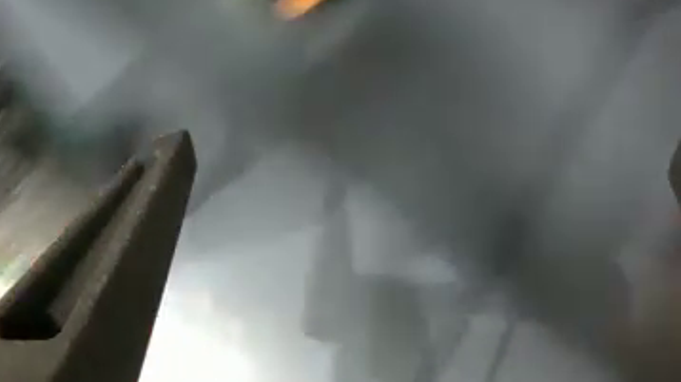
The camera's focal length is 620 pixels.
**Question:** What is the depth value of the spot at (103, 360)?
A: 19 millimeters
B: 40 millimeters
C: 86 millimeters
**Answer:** C

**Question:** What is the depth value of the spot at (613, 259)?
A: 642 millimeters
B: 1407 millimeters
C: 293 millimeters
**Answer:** C

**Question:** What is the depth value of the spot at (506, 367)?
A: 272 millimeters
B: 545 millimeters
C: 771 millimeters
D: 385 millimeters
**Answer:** A

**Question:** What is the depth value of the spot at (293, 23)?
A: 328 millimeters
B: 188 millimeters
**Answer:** A

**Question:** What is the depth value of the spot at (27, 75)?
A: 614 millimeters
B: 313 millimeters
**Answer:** B

